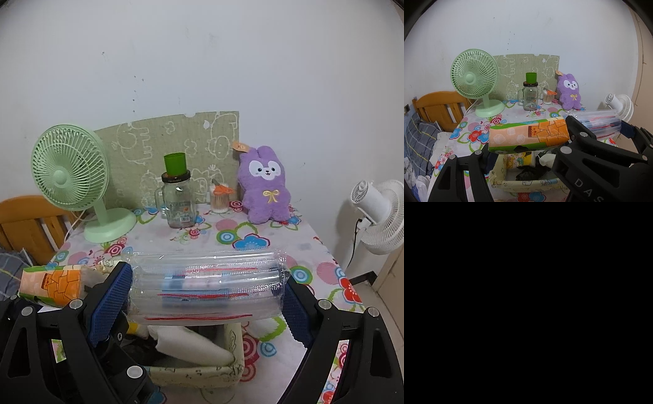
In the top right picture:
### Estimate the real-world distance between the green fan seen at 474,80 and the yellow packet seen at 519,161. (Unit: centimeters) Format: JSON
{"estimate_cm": 30.6}

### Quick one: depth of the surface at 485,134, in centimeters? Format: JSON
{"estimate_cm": 33.7}

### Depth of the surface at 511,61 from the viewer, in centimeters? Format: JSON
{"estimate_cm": 48.5}

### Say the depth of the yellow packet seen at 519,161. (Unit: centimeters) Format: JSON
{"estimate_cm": 20.0}

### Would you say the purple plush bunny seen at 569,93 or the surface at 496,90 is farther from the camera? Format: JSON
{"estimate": "surface at 496,90"}

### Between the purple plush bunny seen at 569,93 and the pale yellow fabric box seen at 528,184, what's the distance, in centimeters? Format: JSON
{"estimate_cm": 46.4}

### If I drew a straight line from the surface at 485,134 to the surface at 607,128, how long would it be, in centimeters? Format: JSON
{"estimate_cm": 37.7}

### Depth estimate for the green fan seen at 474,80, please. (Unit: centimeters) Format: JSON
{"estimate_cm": 30.2}

